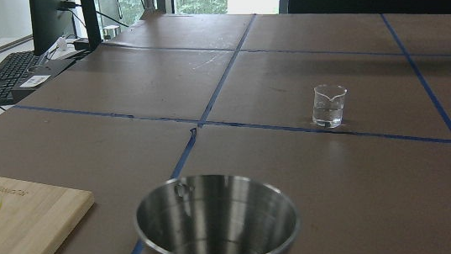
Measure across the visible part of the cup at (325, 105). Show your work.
True size ≈ 4.5 cm
Edges: (313, 105), (342, 107)
Size in the image = √((342 − 313)² + (107 − 105)²) = 29 px
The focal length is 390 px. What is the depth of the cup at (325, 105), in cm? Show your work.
Depth = focal length × true size / size in the image = 390 × 4.5 / 29 = 60.5 cm
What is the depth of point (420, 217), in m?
0.450
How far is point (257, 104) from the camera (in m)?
0.738
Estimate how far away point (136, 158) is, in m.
0.601
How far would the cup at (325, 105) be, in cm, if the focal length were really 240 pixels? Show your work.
Depth = focal length × true size / size in the image = 240 × 4.5 / 29 = 37.2 cm
